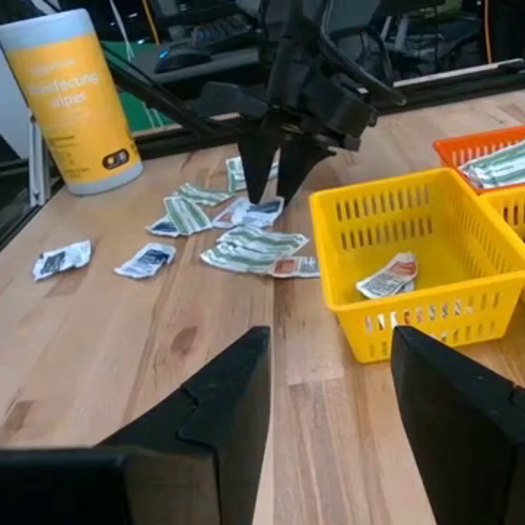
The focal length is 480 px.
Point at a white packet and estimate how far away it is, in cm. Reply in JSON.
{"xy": [69, 257], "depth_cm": 47.8}
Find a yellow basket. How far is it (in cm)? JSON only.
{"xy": [416, 212], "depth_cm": 38.1}
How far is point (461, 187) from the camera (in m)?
0.338
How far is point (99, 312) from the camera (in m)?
0.393
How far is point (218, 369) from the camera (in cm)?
8.2
